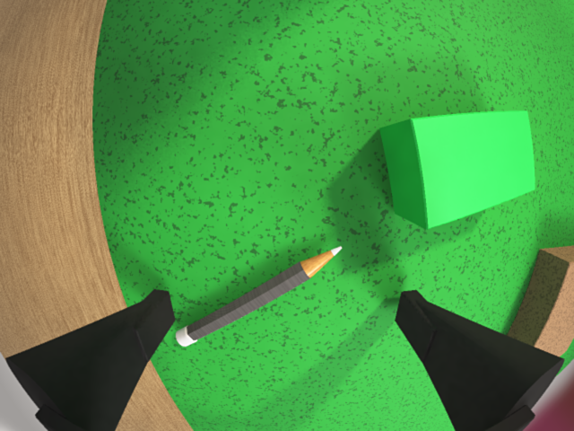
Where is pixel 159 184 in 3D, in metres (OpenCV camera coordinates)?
(-0.056, -0.013, 0.095)

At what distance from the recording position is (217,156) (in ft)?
0.306

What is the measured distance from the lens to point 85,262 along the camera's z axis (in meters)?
0.940

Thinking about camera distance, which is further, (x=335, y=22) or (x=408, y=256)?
(x=408, y=256)

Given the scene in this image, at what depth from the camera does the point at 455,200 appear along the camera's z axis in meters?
0.071

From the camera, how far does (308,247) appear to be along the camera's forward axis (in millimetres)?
103

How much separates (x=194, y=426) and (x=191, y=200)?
18.8 centimetres

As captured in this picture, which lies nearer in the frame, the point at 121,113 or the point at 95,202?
the point at 121,113

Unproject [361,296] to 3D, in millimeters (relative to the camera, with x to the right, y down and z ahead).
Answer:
(36, 39, 109)

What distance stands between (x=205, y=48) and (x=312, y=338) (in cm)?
14.6

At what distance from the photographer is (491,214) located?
0.334ft

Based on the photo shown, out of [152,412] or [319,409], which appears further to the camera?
[152,412]

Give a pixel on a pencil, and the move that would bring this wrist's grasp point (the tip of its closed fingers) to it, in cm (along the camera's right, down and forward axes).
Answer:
(255, 298), offset (-1.3, -0.9, -0.6)

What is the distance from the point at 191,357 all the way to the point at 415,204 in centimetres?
13.9

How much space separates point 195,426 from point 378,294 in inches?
7.21

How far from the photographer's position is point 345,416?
134mm

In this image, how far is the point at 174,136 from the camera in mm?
91

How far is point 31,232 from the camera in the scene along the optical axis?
897 mm

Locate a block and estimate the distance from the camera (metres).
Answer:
(457, 163), 0.068 metres
